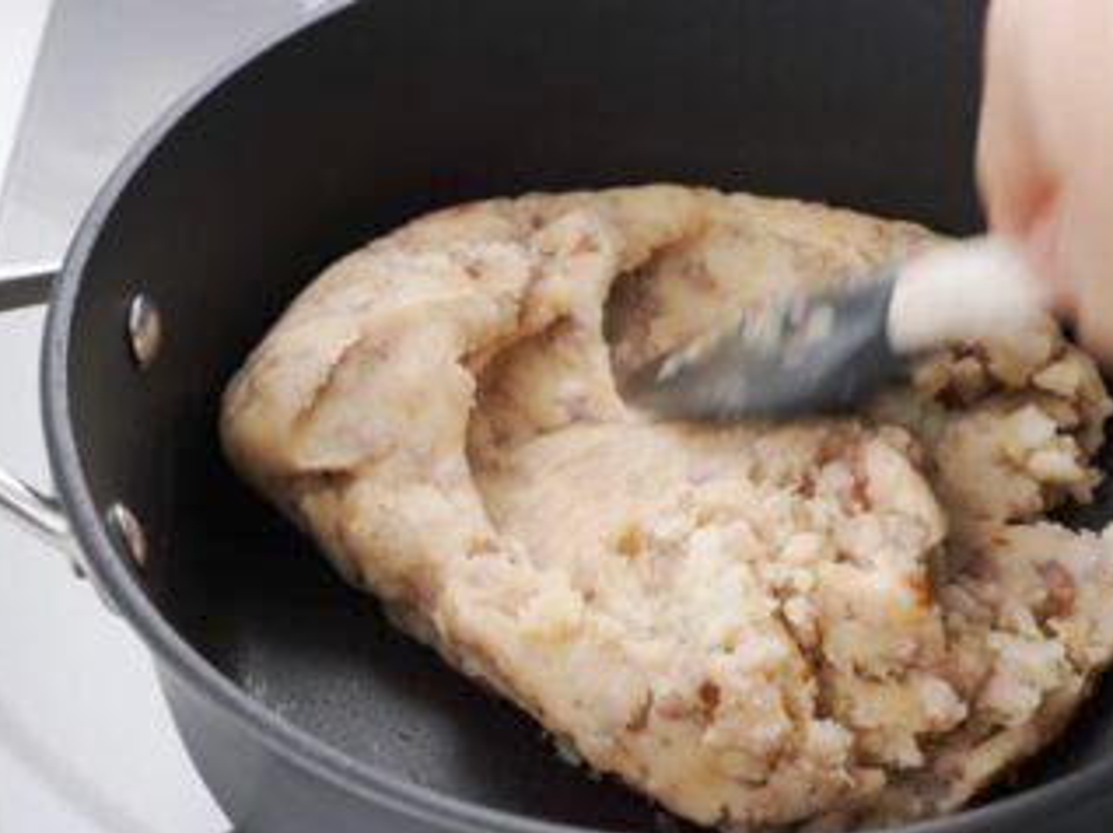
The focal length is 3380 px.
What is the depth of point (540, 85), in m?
0.764
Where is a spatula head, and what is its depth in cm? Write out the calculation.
Location: (778, 358)
Edge pixels: (631, 400), (887, 327)
Size in the image = sqrt((887 - 631)^2 + (400 - 327)^2) = 266 px
Actual size: about 5.4 cm
Depth = focal length * actual size / size in the image = 3380 * 5.4 / 266 = 68.6 cm
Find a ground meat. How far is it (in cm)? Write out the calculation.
Location: (701, 530)
Edge pixels: (267, 341), (1107, 663)
Size in the image = sqrt((1107 - 267)^2 + (663 - 341)^2) = 900 px
Actual size: about 18.4 cm
Depth = focal length * actual size / size in the image = 3380 * 18.4 / 900 = 69.1 cm
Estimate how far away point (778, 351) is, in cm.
68.3
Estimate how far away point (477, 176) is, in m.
0.777
